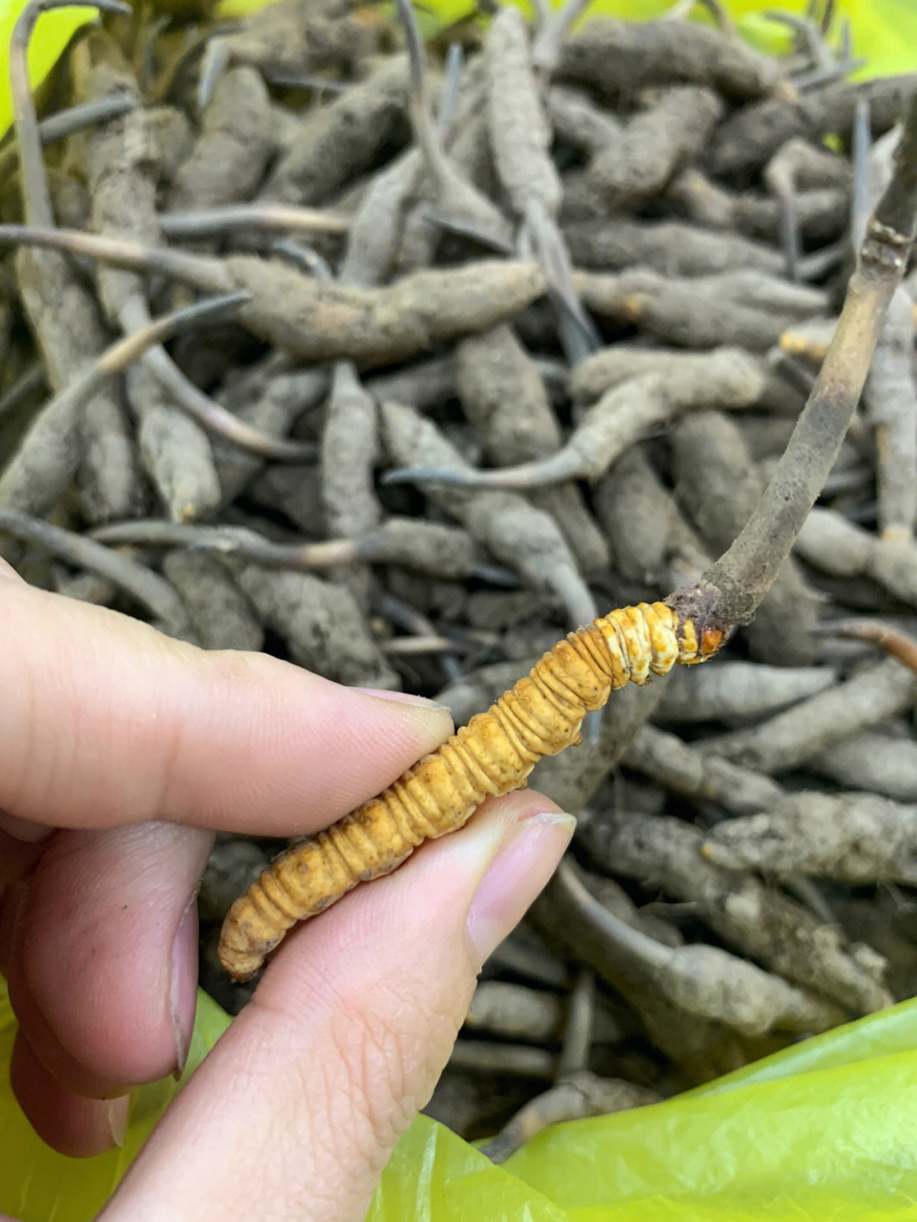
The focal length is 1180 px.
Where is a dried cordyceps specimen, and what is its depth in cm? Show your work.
Pixel: (462, 771)
Edge pixels: (220, 951), (677, 617)
Apparent span = sqrt((677 - 220)**2 + (951 - 617)**2) = 566 px
Actual span ~ 4.1 cm
Depth = focal length * actual span / apparent span = 1180 * 4.1 / 566 = 8.5 cm
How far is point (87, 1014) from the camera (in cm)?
9.4
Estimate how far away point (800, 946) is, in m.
0.127
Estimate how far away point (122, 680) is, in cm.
8.6
